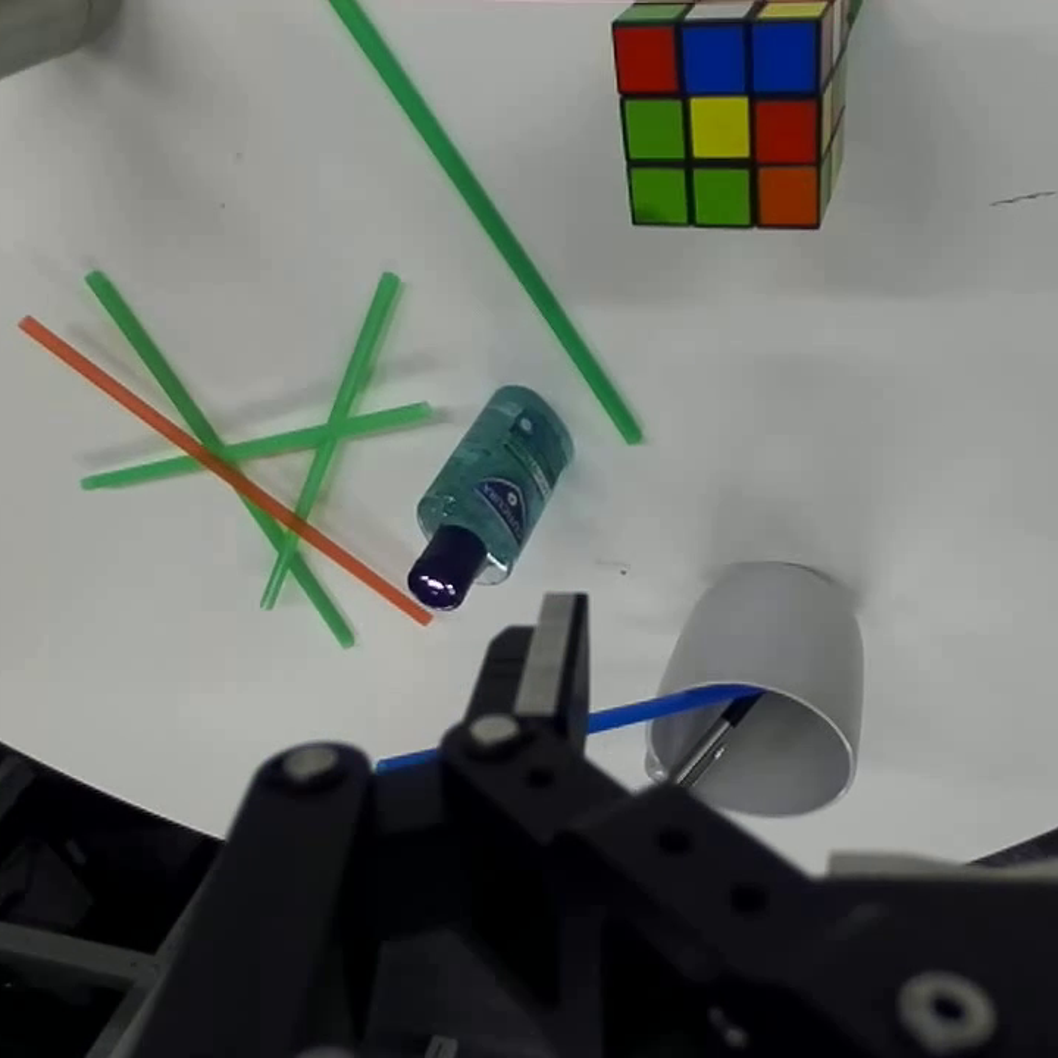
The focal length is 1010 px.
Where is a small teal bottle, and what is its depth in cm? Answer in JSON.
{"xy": [498, 478], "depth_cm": 42.9}
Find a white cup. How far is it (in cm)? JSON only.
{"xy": [770, 632], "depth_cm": 44.5}
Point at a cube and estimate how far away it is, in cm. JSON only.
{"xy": [725, 127], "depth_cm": 26.2}
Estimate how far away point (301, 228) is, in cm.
44.3
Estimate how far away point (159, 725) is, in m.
0.748
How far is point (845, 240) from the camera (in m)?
0.382
